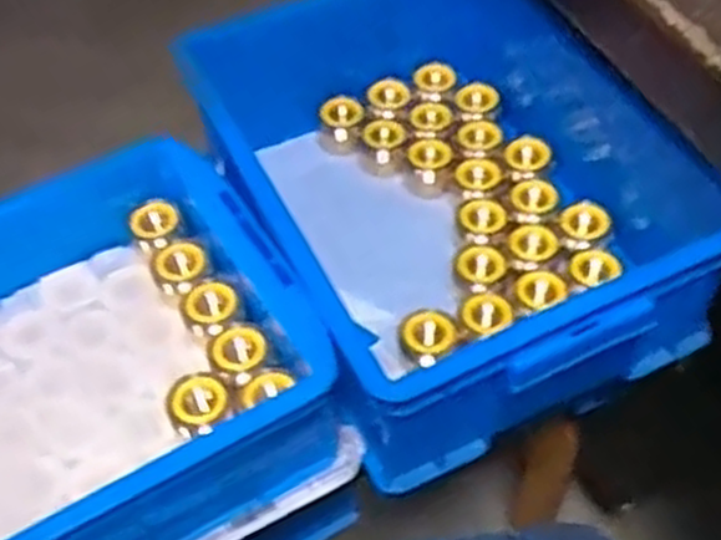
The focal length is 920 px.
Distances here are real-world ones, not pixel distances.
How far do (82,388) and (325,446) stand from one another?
161mm

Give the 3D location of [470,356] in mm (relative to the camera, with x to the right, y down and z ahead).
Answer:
(57, 46, 484)

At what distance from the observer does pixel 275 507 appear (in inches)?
22.04

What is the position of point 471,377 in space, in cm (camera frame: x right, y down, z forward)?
(6.0, 5.8, 49.7)

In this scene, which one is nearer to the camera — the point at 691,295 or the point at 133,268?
the point at 691,295

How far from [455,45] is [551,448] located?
0.391 m

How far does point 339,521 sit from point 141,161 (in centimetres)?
29.0

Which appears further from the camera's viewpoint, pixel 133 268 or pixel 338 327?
pixel 133 268

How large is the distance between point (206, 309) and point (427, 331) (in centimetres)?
14.5

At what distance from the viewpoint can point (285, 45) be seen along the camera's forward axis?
2.259ft

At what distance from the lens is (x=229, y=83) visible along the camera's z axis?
0.699 m

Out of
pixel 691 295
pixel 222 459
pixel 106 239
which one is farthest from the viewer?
pixel 106 239

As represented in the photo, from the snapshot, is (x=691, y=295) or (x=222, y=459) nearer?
(x=222, y=459)

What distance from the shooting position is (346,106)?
73.7cm

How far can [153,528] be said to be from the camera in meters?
0.556

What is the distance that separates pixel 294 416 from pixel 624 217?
29.4 cm

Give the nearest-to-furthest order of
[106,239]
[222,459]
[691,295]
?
[222,459] < [691,295] < [106,239]

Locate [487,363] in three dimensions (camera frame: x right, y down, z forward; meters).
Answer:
(0.068, 0.051, 0.494)

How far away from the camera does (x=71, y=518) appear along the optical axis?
46.3 cm

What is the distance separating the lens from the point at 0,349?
60.3 centimetres

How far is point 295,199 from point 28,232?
23.1 cm

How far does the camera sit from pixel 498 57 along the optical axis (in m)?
0.779

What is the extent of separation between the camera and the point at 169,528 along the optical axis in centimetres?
56.0
